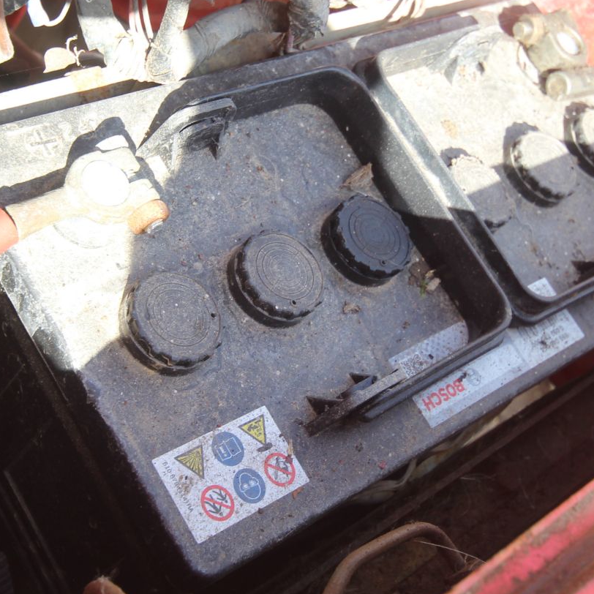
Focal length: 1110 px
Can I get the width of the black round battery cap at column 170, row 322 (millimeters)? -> 38 mm
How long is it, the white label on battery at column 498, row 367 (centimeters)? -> 8.7 cm or so.
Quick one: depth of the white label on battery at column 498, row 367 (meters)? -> Depth: 0.538 m.
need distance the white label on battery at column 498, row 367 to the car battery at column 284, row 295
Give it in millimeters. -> It's about 125 mm.
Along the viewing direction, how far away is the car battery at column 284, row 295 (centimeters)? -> Roughly 48.2 cm.
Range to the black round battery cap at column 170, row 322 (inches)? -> Somewhere near 17.7 in.
